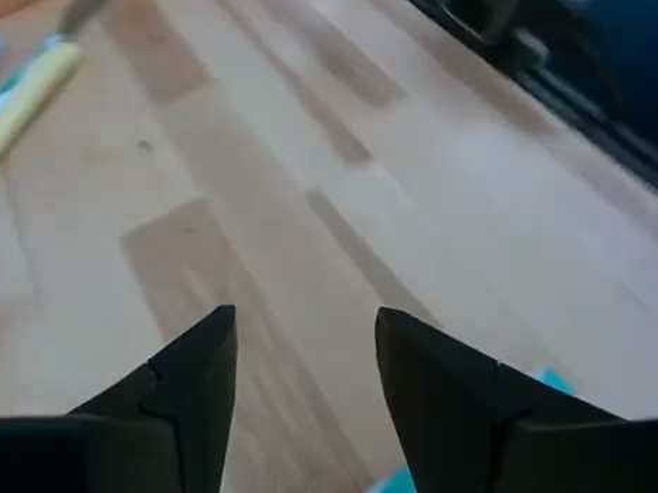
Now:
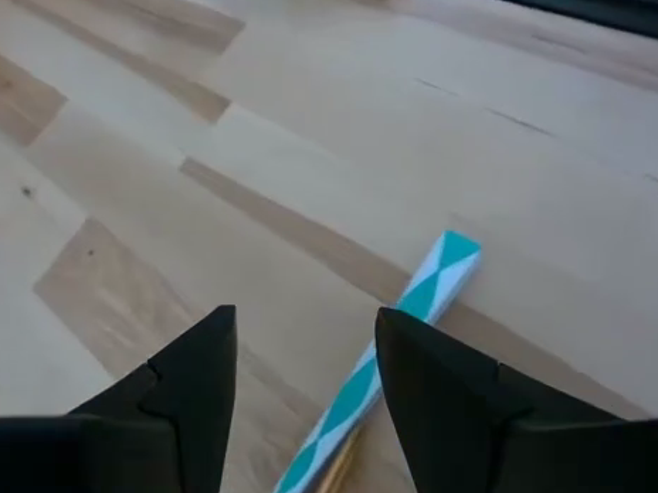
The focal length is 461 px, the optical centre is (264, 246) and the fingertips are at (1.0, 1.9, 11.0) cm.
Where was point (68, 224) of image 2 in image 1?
[176, 194]
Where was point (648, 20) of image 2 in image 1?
out of view
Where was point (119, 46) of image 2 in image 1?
[281, 57]
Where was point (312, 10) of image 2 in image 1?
[469, 112]
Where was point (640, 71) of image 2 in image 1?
out of view
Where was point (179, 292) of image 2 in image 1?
[270, 310]
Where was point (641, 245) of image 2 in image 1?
out of view
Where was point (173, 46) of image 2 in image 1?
[332, 82]
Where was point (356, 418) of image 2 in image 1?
out of view
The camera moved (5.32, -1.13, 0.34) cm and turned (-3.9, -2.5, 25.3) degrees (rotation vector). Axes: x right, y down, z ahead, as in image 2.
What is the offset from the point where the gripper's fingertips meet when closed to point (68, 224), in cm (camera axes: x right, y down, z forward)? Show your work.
In image 1: (176, 194)
Lens distortion: small
Without the rotation = (176, 194) rotated by (3.9, 2.5, -25.3) degrees = (175, 202)
Disparity in x = 175 - 68 = 107 px
Pixels from centre = 175 - 264 = -89 px
Depth = (focal length * move right - pixels from centre * move ahead) / disparity = (461 * 5.32 - (-89) * 0.34) / 107 = (2452.52 - (-30.26)) / 107 = 2482.78 / 107 = 23.2 cm
Right of the camera = (x - centre x) * depth / focal length = (68 - 264) * 23.2 / 461 = -9.9 cm
Down from the camera = (y - centre y) * depth / focal length = (224 - 246) * 23.2 / 461 = -1.1 cm
From the fingertips = (right, down, depth) - fingertips = (-9.9, -1.1, 23.2) - (1.0, 1.9, 11.0) = (-10.9, -3.0, 12.2) cm
Between the fingers? no
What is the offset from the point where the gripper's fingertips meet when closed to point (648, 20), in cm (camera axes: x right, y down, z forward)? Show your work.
In image 1: out of view, so can't triangulate
Depth ≈ 17.2 cm
Right of the camera ≈ 14.5 cm
Down from the camera ≈ -8.6 cm
From the fingertips = (right, down, depth) - fingertips = (14.5, -8.6, 17.2) - (1.0, 1.9, 11.0) = (13.5, -10.5, 6.2) cm
Between the fingers? no
